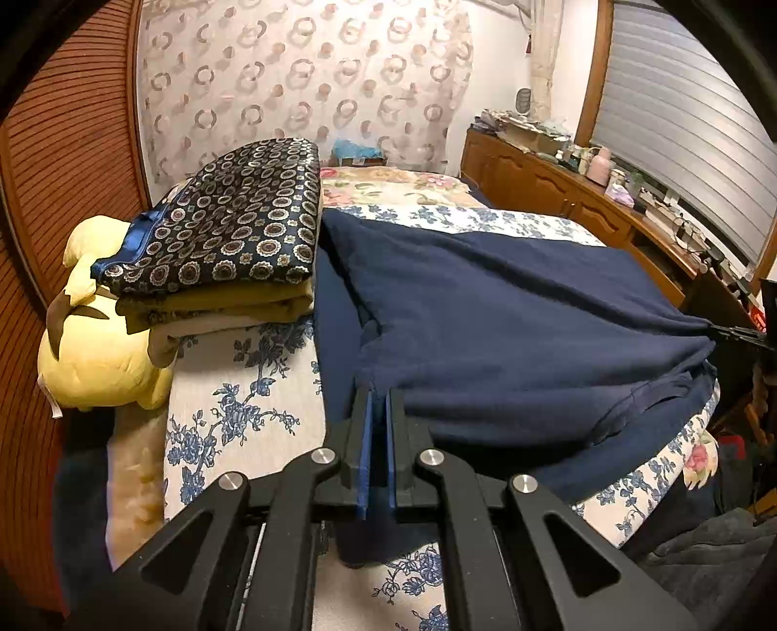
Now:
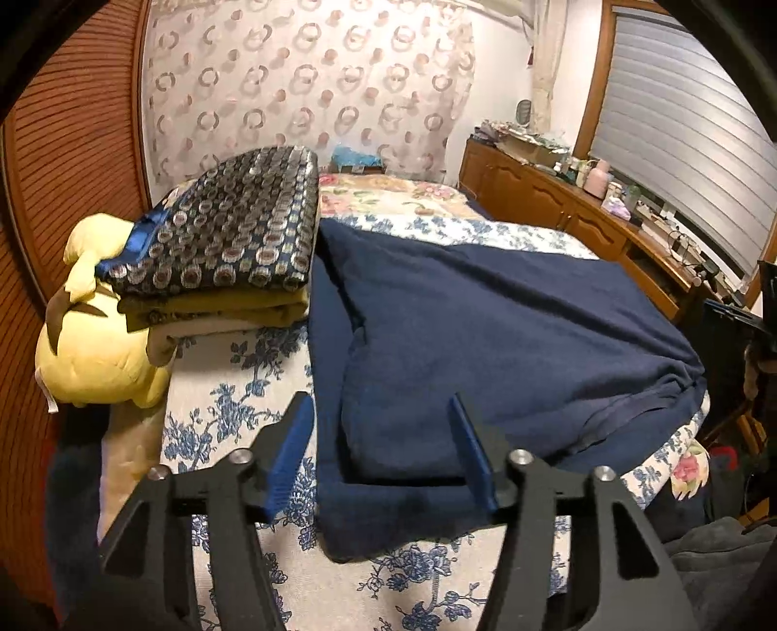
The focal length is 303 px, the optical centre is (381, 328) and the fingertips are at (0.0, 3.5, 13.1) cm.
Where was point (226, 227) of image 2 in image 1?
[225, 221]
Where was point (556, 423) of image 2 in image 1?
[573, 414]
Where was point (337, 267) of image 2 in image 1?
[341, 257]
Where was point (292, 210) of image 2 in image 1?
[293, 201]
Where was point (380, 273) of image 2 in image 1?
[386, 262]
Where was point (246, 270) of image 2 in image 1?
[247, 263]
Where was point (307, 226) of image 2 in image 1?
[310, 217]
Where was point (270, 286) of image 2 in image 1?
[273, 279]
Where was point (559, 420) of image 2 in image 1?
[576, 410]
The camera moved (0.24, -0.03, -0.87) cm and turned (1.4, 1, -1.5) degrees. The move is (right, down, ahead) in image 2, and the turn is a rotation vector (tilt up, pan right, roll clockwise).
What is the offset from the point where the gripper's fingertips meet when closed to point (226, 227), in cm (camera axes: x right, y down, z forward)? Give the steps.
Same point in image 1: (225, 221)
Lens distortion: too large to triangulate
Depth by eye ≈ 20.5 cm
Right of the camera ≈ -12.2 cm
Down from the camera ≈ -7.9 cm
From the fingertips = (right, down, depth) − fingertips = (-12.2, -7.9, 20.5) − (0.0, 3.5, 13.1) = (-12.2, -11.4, 7.4) cm
Between the fingers? no
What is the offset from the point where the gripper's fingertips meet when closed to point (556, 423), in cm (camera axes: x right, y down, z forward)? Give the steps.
Same point in image 1: (573, 414)
Lens distortion: too large to triangulate
Depth by eye ≈ 18.3 cm
Right of the camera ≈ 12.5 cm
Down from the camera ≈ 6.8 cm
From the fingertips = (right, down, depth) − fingertips = (12.5, 6.8, 18.3) − (0.0, 3.5, 13.1) = (12.5, 3.3, 5.2) cm
Between the fingers? no
